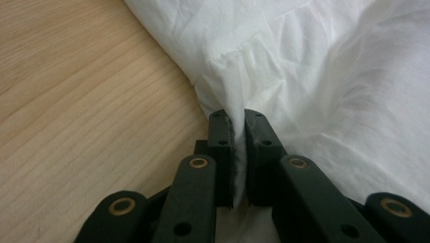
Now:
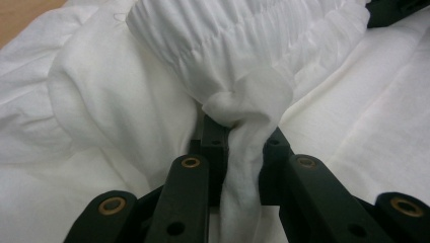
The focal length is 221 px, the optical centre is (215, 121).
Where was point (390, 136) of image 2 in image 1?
[321, 39]
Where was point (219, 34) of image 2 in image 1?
out of view
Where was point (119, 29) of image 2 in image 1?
out of view
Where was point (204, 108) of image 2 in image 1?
moved
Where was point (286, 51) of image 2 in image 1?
out of view
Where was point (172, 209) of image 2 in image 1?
on the gripper
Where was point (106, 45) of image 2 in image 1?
out of view
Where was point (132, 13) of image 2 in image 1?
out of view
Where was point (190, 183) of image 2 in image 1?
on the gripper
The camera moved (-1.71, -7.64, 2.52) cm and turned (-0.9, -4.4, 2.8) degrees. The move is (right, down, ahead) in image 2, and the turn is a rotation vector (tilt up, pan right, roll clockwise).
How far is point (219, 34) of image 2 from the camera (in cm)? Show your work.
Match in image 1: out of view, so can't triangulate
Depth by eye ~ 8.3 cm
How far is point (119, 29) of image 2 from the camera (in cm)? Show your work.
Match in image 1: out of view, so can't triangulate
Depth by eye ~ 10.6 cm
